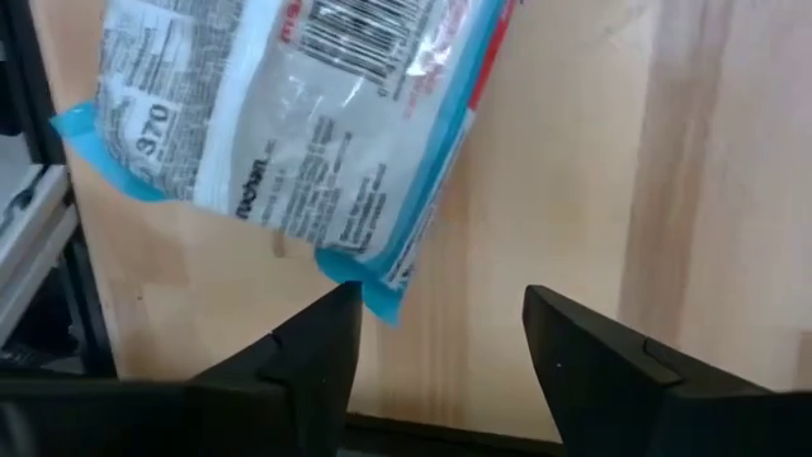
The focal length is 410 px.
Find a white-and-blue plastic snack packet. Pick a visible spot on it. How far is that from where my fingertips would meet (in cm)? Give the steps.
Where the fingertips would meet: at (446, 299), depth ≈ 10.9 cm
White-and-blue plastic snack packet: at (281, 112), depth ≈ 8.7 cm
Forward = object depth - fingertip depth = 8.7 - 10.9 = -2.2 cm
Right of the fingertips ≈ -3.7 cm
Down from the fingertips ≈ -4.3 cm
Straight-line distance = √(forward² + right² + down²) = √((-2.2)² + (-3.7)² + (-4.3)²) = 6.1 cm
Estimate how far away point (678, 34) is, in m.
0.118
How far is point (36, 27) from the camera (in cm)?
16.3
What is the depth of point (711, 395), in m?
0.050
